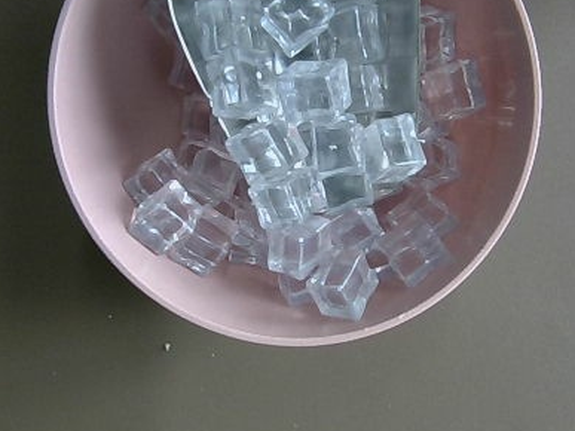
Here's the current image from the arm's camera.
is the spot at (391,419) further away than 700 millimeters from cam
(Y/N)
N
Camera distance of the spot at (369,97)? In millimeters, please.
Approx. 287 millimeters
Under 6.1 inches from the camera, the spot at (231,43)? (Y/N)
N
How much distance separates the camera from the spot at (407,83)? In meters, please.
Approx. 0.288 meters
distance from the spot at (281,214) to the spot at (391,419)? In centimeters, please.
Approx. 15.9 centimeters
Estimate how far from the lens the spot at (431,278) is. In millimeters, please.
Approx. 295 millimeters
